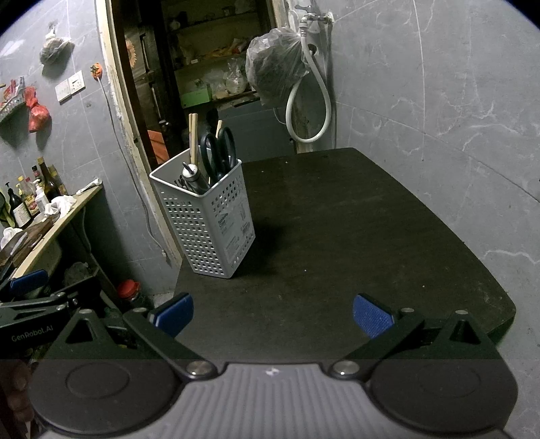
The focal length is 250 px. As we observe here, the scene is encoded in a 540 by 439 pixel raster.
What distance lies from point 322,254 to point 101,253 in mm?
1303

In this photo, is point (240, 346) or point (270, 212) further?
point (270, 212)

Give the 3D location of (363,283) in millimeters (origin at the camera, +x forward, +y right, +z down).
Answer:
(319, 120, 63)

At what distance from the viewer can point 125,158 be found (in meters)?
0.93

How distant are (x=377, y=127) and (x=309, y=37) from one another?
0.49 metres

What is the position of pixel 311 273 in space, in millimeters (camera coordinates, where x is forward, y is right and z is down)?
(352, 53, 52)

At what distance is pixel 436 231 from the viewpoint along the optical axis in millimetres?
375

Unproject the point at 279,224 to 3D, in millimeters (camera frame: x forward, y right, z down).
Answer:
(464, 9, -22)

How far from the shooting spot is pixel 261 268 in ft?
1.23

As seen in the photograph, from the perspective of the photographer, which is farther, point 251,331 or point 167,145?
point 167,145

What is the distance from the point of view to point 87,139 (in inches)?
32.89

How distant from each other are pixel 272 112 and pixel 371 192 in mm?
940

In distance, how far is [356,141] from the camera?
2.400ft

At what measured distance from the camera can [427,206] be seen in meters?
0.43

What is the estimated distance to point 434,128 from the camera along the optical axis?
1.145 ft

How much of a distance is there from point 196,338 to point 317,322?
0.15m

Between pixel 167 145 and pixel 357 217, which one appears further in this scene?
pixel 167 145

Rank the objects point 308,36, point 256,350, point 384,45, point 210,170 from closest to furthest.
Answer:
point 256,350 → point 210,170 → point 384,45 → point 308,36

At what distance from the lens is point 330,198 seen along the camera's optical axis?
1.686ft

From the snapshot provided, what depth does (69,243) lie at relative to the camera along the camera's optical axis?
94.4cm

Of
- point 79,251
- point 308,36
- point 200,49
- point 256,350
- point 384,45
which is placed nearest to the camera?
point 256,350

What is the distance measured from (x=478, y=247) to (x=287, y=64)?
2.434 feet

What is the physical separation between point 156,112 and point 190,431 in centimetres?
192.9
